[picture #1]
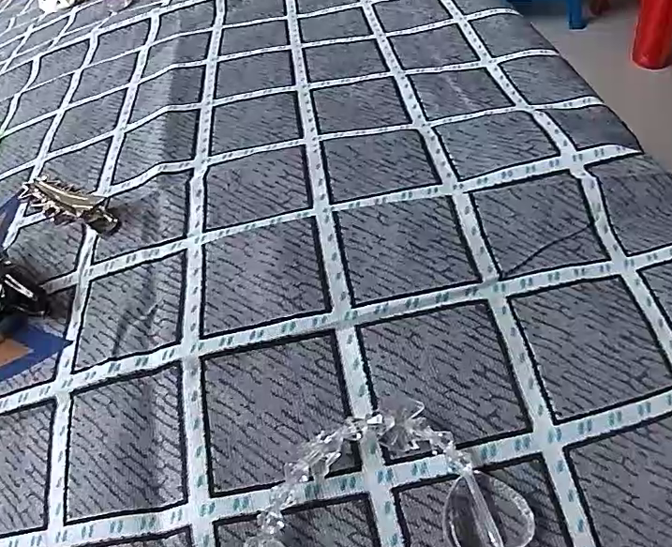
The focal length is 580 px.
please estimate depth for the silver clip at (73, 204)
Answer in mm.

Approximately 184 millimetres.

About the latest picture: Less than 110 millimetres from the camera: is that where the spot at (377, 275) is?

No.

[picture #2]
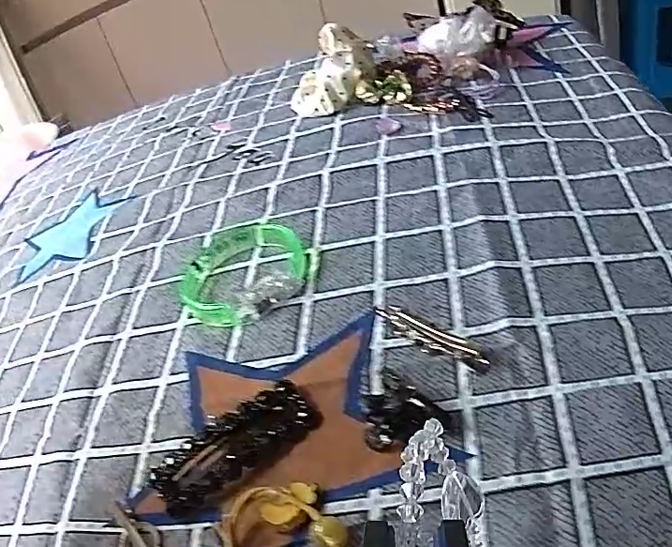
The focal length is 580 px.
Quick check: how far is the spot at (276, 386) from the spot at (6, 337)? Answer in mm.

It's about 263 millimetres.

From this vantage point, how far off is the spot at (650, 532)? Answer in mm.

Estimated at 166 millimetres.

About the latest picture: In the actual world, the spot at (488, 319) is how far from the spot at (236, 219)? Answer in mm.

203 millimetres or so.

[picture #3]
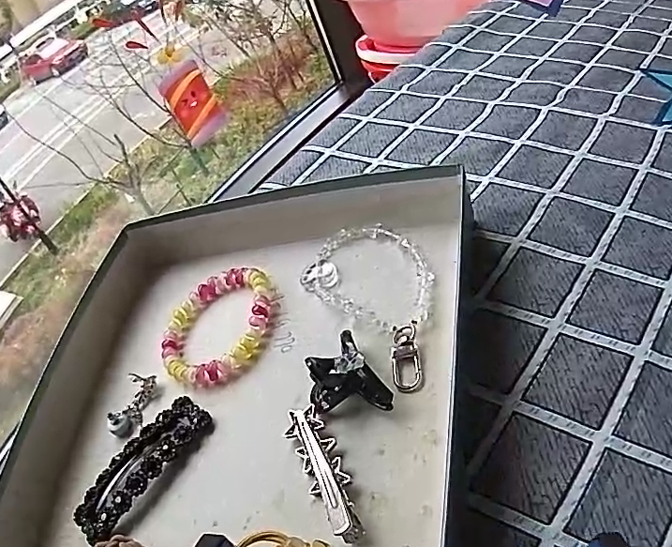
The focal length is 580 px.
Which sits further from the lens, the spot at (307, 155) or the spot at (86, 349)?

That's the spot at (307, 155).

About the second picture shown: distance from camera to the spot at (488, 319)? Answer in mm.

266 millimetres or so.

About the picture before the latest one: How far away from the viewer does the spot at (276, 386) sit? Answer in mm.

About 257 millimetres.

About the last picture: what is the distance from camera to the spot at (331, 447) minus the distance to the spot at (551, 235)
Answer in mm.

That's about -57 millimetres.

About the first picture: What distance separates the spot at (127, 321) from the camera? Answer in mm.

Its depth is about 154 millimetres.

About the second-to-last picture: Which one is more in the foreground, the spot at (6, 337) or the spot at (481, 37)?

It's the spot at (6, 337).

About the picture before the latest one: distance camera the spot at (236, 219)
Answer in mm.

Roughly 399 millimetres from the viewpoint.

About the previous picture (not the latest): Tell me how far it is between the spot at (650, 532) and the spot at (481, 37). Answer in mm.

~440 millimetres

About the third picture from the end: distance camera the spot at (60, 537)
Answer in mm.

Close to 114 millimetres.

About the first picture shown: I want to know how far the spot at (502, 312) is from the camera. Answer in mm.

Close to 139 millimetres.

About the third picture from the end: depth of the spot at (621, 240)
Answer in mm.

Close to 150 millimetres.

